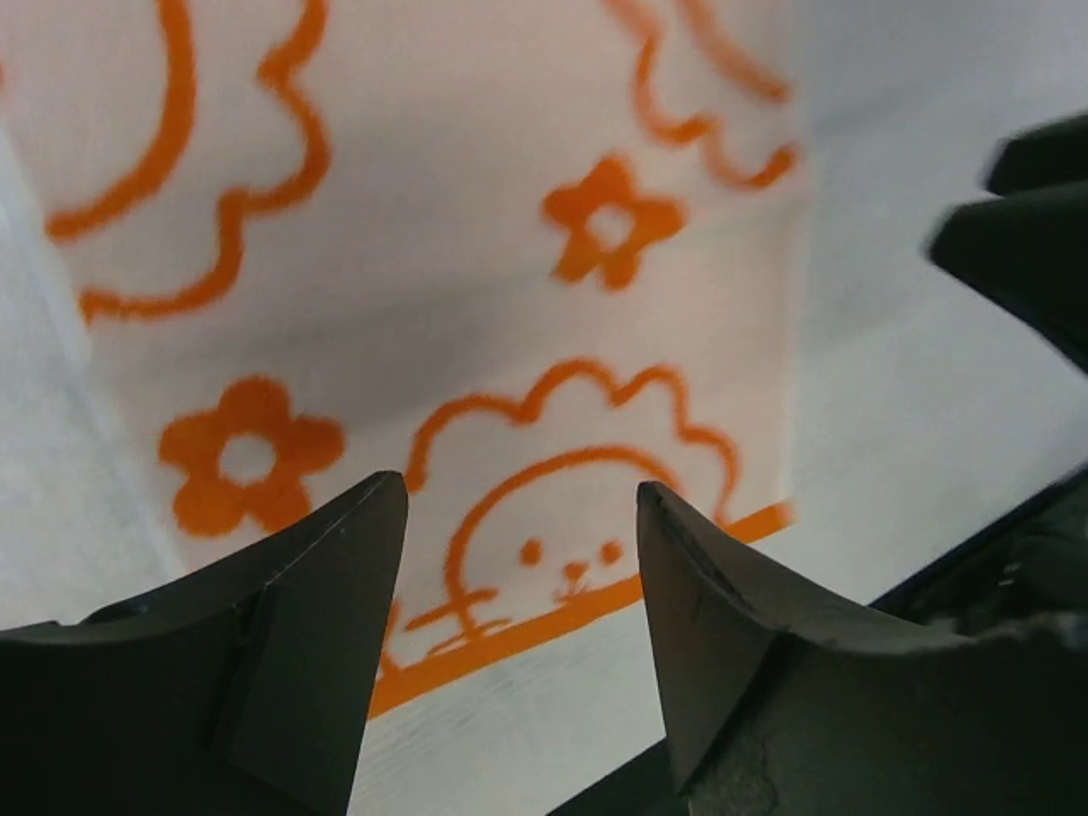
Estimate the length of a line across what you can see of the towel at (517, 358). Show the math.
Actual size ≈ 25.5 cm
Endpoints: (73, 358), (789, 358)
Size in pixels = 789 − 73 = 716 px
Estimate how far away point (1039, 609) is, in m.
0.385
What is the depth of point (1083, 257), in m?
0.135
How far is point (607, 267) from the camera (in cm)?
23.5
